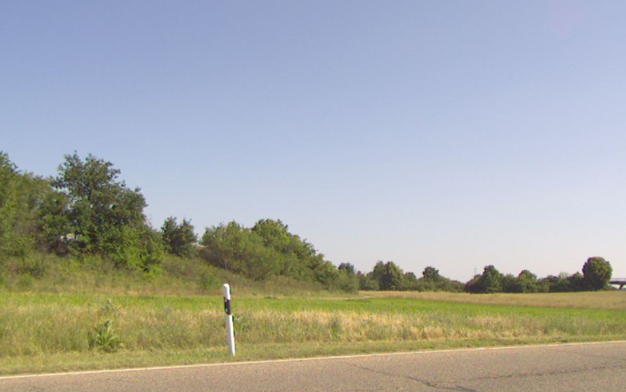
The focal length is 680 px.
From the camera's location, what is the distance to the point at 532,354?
11816mm

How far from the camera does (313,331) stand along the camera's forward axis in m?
14.2

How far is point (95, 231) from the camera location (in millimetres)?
53536

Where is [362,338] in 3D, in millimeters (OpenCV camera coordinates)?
(997, 2819, 13912)

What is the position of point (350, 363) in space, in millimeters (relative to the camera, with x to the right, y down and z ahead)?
(564, 2475, 10323)

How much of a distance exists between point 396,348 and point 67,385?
626cm

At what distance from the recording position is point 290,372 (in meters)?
9.34

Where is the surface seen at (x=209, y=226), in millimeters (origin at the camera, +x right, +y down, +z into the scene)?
(-10787, 3106, 70472)

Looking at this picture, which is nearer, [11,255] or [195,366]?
[195,366]

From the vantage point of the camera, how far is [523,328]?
17.4 meters

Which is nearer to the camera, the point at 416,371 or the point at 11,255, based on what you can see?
the point at 416,371

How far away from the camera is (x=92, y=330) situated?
1185 cm

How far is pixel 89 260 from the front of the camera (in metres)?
51.1

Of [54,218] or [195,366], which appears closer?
[195,366]

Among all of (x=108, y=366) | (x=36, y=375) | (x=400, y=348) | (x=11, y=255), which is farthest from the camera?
(x=11, y=255)

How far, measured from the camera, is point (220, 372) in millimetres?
9232

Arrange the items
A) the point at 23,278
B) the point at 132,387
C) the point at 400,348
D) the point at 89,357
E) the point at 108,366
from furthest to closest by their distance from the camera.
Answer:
the point at 23,278 → the point at 400,348 → the point at 89,357 → the point at 108,366 → the point at 132,387

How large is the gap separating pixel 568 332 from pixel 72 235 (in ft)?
154

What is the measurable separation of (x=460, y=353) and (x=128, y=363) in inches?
222

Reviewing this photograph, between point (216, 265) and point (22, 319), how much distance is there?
51.5 metres

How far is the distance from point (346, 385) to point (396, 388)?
618mm

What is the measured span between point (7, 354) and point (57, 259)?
42810mm

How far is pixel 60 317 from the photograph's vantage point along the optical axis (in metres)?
12.8
